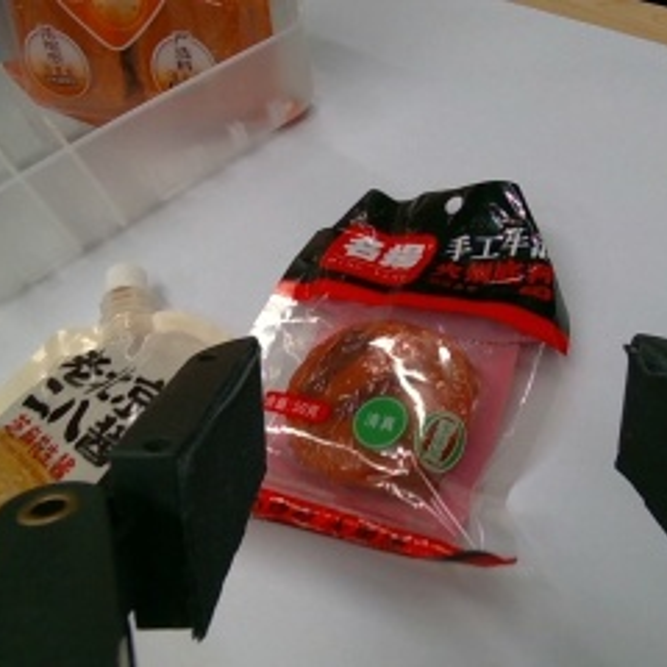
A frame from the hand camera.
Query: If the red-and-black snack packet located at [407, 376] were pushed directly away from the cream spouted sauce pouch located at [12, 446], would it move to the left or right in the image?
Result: right
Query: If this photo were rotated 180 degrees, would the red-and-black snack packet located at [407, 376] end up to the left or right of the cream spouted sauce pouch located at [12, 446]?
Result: left
